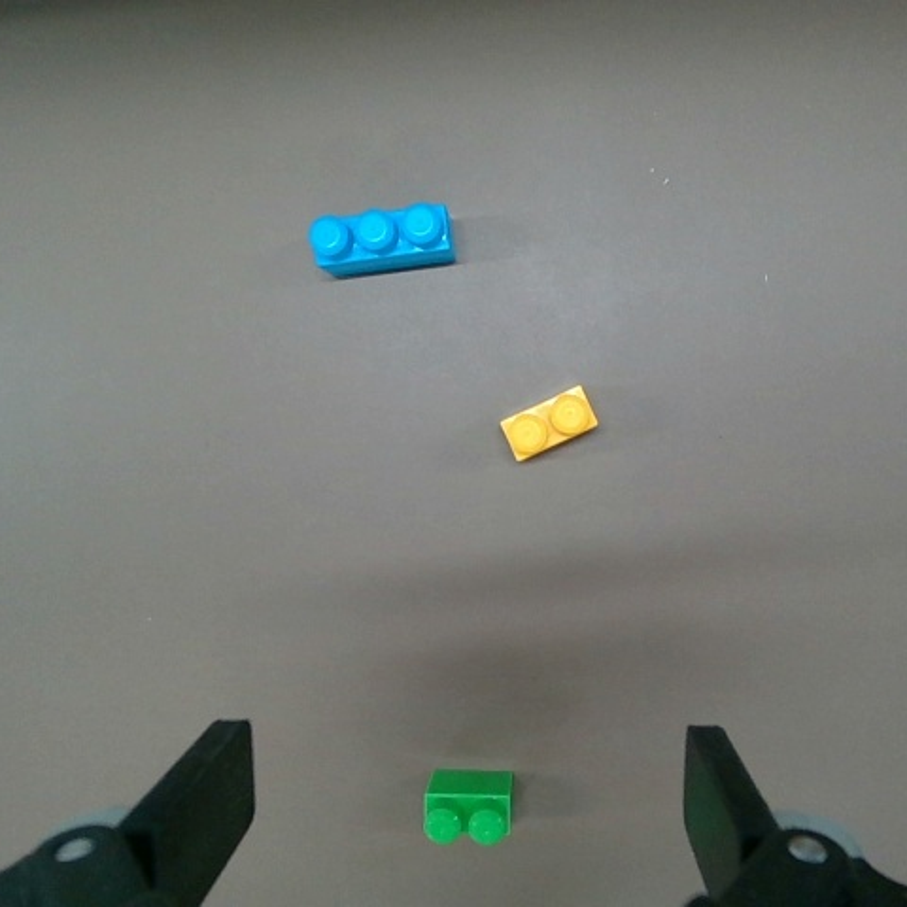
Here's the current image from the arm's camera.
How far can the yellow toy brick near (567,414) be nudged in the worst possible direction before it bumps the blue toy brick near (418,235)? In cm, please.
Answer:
12
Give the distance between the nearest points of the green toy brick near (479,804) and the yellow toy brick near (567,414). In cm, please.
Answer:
24
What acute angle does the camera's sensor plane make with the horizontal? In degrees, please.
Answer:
8
